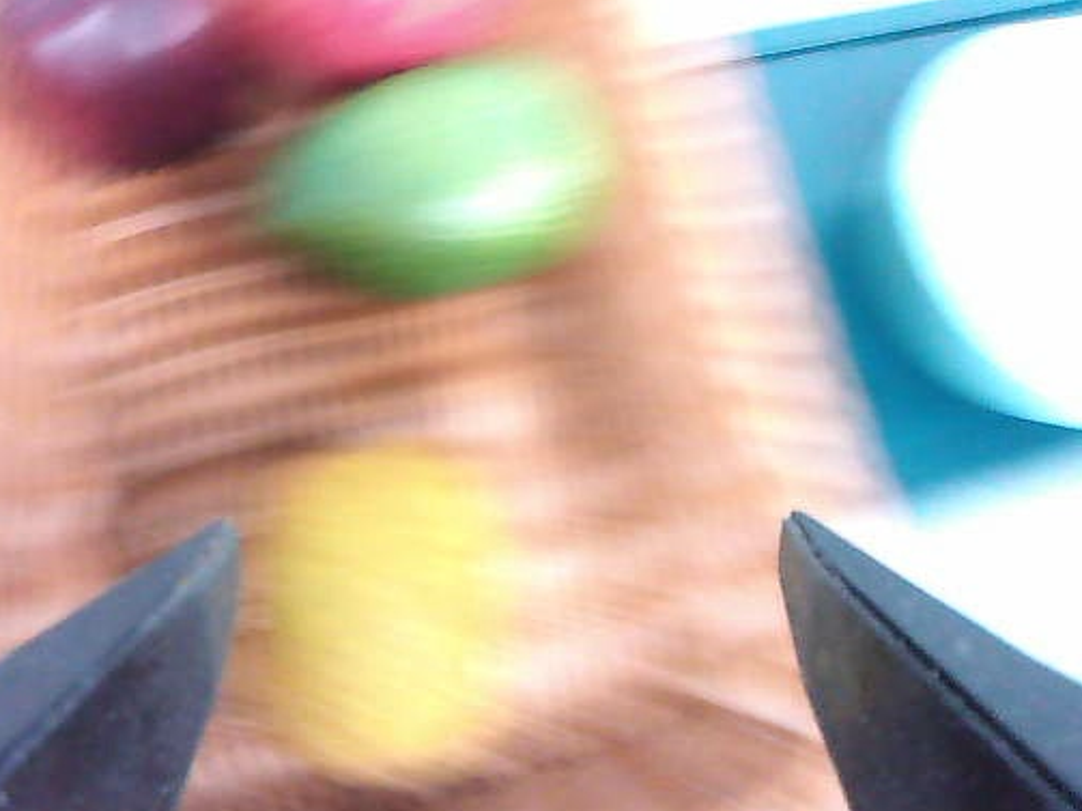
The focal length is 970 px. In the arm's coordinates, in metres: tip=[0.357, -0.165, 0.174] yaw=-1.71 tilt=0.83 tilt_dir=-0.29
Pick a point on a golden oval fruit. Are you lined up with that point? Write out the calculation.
Golden oval fruit: pixel (386, 601)
Going straight down, the gripper lands at: (448, 649)
Gap right in the image ≈ -0.013 m
Gap up in the image ≈ 0.008 m
Image right, in the arm's axes = (cos(yaw), sin(yaw)) = (cos(-1.71), sin(-1.71)) = (-0.139, -0.990)
Image up, in the arm's axes = (-sin(yaw), cos(yaw)) = (0.990, -0.139)
Move = gap right × image right + gap up × image up = -0.013 × (-0.139, -0.990) + 0.008 × (0.990, -0.139) = (0.010, 0.012) m
Goal = tip + move = (0.357, -0.165) + (0.010, 0.012) = (0.367, -0.153) m
Length of the move = √(0.010² + 0.012²) = 0.016 m
Lined up (within 0.02 m)? 0.016 < 0.02, so yes
